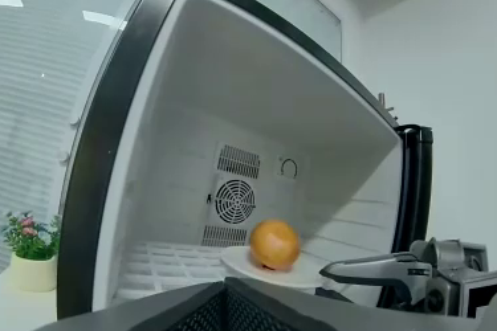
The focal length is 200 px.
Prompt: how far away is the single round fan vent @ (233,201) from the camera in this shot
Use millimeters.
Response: around 363 millimeters

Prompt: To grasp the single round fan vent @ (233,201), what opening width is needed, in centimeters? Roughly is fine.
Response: around 8 centimeters

